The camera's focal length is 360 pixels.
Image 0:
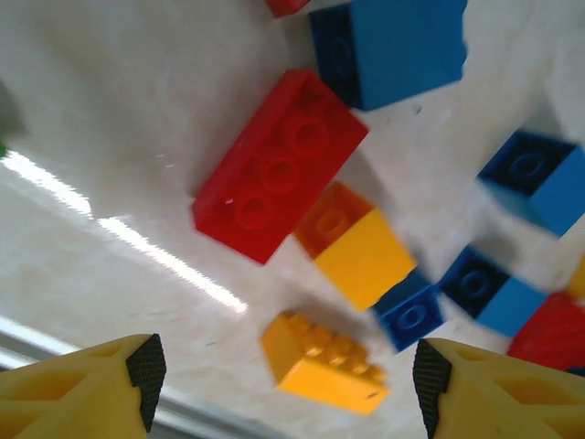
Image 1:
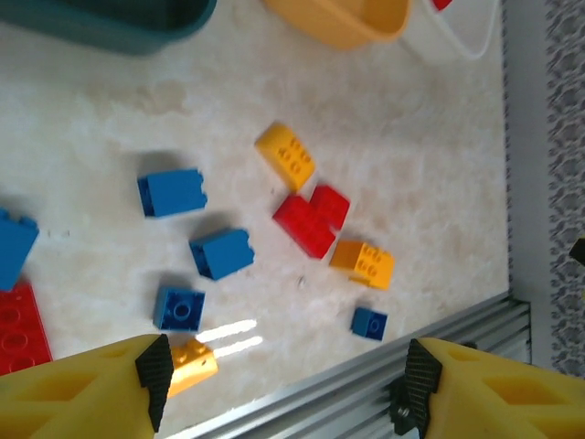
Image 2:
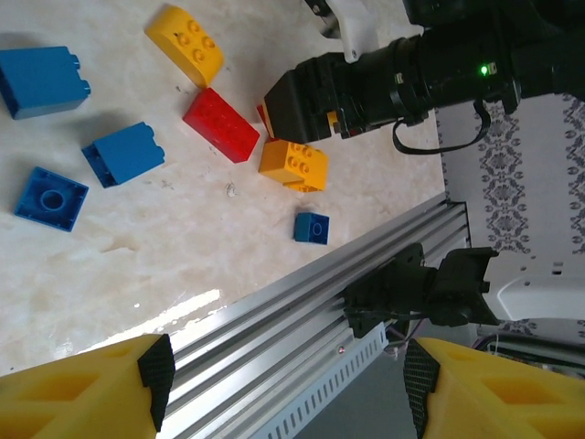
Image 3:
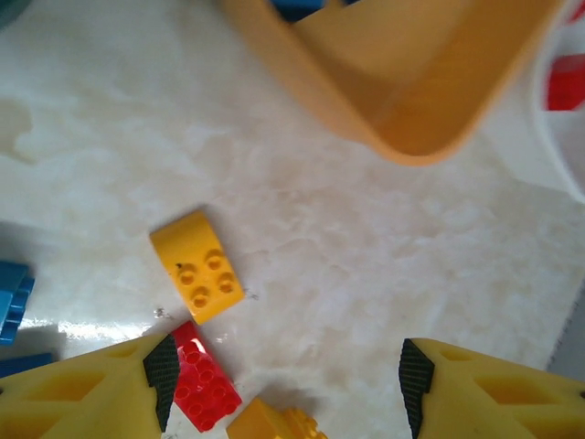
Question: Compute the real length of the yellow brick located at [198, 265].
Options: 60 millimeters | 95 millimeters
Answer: 60 millimeters

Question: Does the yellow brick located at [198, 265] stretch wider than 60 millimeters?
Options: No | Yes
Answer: No

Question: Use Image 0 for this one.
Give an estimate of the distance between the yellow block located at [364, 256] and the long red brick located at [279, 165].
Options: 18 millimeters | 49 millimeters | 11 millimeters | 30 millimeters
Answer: 49 millimeters

